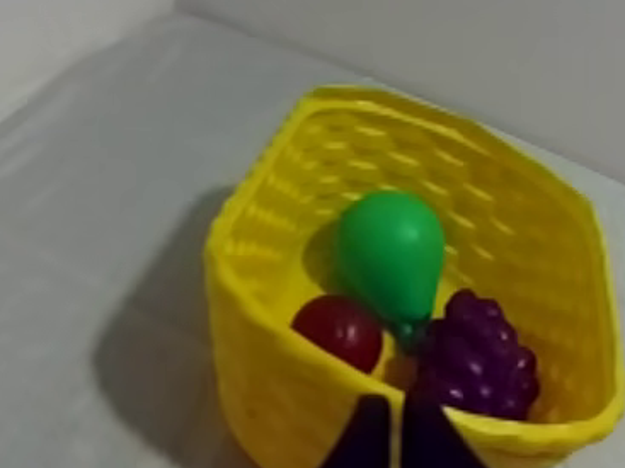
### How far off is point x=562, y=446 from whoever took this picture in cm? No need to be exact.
Roughly 24 cm from the viewpoint.

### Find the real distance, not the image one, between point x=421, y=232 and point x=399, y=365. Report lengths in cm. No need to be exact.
Close to 8 cm.

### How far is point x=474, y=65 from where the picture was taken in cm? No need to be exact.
Roughly 62 cm.

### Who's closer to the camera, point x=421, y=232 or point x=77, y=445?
Point x=77, y=445 is closest.

